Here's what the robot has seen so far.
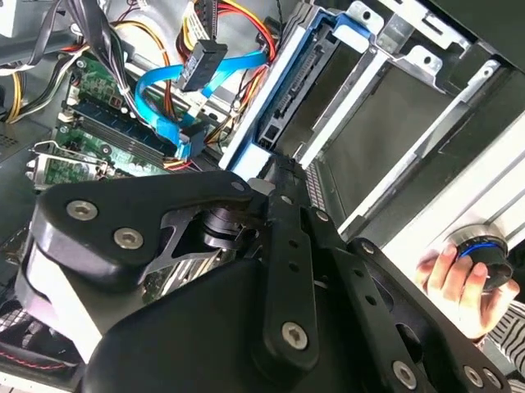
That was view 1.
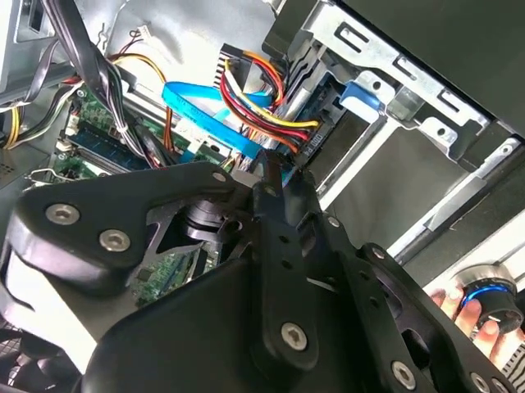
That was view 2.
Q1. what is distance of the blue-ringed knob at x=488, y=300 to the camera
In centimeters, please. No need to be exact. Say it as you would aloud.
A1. thirty-five centimetres

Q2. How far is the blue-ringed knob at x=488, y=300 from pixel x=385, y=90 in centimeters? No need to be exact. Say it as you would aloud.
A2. thirty-four centimetres

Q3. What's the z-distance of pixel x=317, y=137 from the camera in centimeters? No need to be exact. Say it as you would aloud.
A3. fourteen centimetres

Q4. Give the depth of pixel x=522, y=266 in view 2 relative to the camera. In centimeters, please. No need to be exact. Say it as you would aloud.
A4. thirty-eight centimetres

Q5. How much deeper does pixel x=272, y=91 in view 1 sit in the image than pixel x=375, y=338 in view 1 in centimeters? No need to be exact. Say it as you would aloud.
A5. ten centimetres

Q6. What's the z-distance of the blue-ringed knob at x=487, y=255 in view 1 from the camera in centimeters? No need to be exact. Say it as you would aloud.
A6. thirty-seven centimetres

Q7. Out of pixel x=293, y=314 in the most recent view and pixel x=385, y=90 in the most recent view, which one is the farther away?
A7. pixel x=385, y=90 in the most recent view

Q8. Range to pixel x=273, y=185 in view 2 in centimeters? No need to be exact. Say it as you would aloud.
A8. twelve centimetres

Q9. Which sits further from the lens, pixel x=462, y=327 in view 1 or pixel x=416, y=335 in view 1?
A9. pixel x=462, y=327 in view 1

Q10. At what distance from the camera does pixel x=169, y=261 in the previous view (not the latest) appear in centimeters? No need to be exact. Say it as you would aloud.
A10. ten centimetres

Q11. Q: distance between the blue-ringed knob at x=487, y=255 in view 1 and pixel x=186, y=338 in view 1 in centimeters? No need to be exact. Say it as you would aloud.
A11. forty-one centimetres

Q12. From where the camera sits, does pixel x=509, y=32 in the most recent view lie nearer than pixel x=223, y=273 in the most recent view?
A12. no

